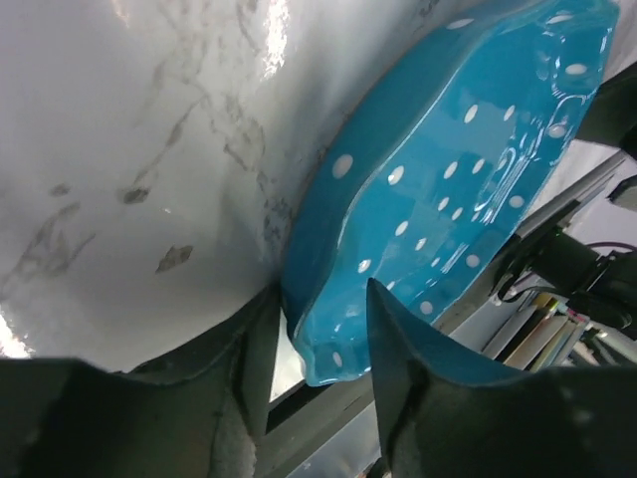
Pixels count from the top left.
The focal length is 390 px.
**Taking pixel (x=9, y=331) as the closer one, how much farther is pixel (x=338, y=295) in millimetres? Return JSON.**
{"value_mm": 84}

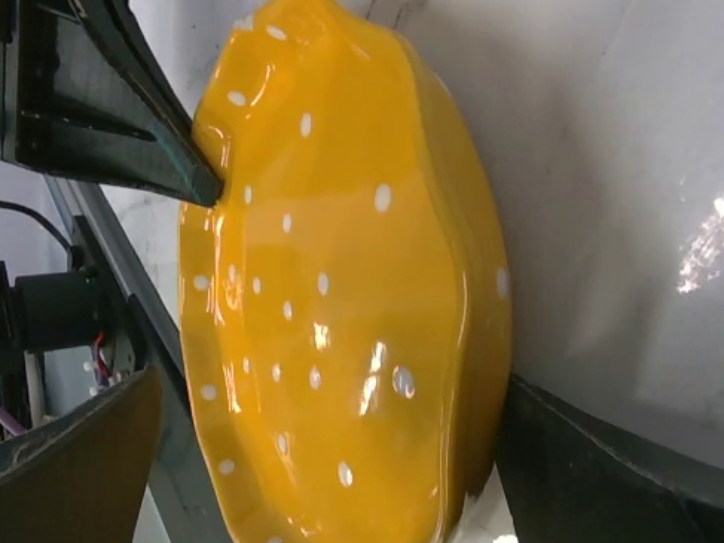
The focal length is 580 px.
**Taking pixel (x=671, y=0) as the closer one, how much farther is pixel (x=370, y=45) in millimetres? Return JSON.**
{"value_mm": 31}

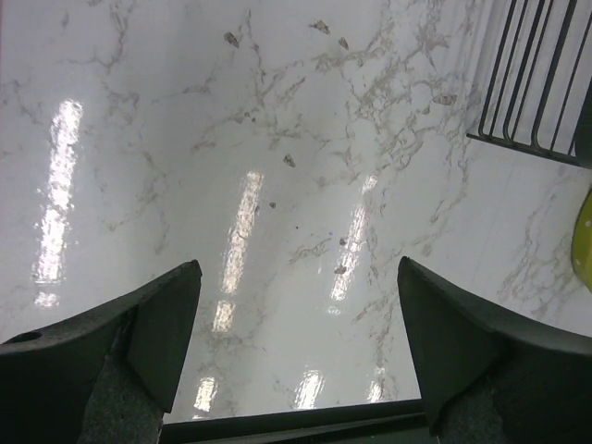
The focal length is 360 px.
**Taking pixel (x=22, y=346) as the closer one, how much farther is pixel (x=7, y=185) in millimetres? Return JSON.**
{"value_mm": 129}

